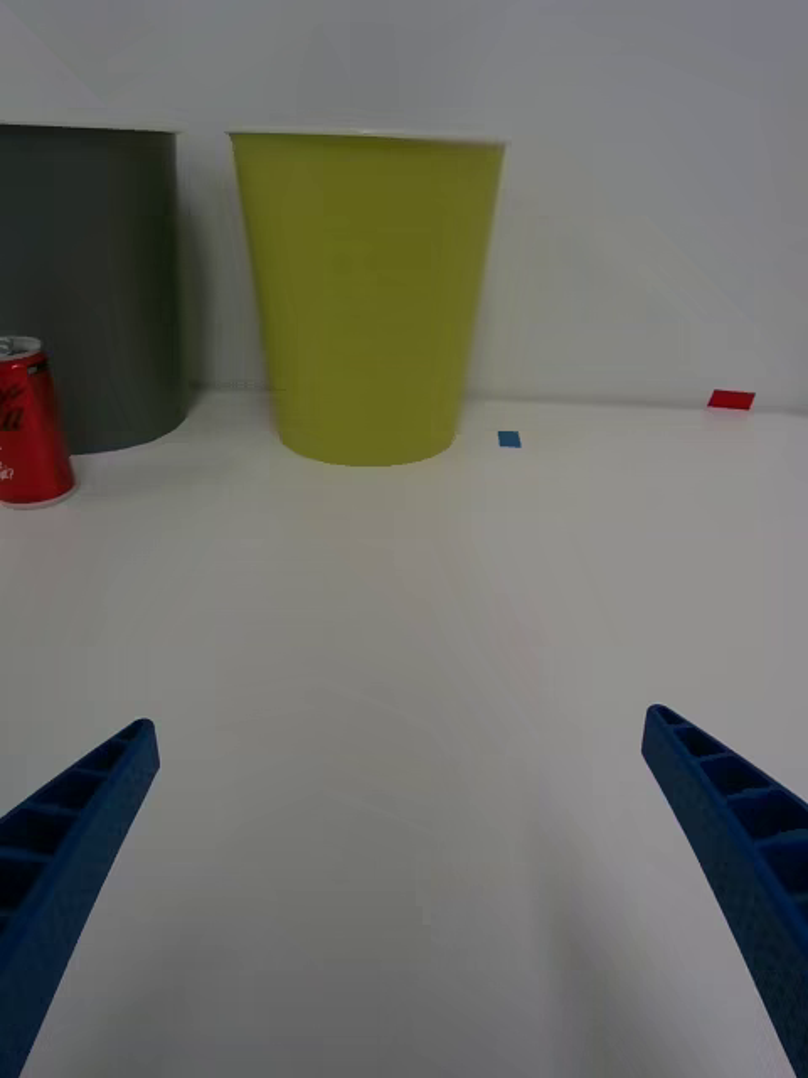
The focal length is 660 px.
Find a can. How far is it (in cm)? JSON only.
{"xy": [31, 423], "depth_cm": 42.8}
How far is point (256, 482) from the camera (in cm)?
50.2
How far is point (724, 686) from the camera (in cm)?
32.7
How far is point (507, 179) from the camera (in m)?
0.583
